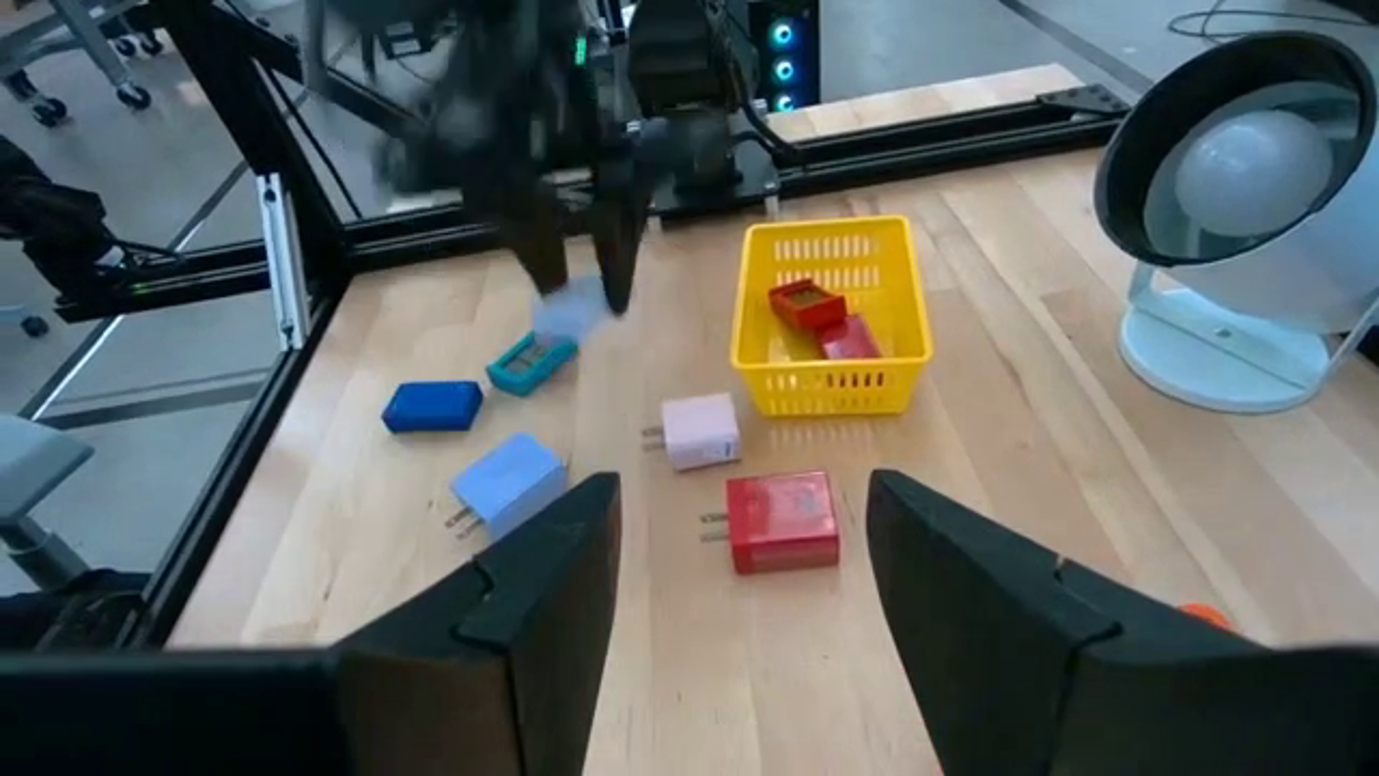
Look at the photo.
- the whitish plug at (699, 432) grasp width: 43 millimeters
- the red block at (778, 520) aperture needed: 56 millimeters
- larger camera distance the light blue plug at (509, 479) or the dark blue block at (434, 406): the dark blue block
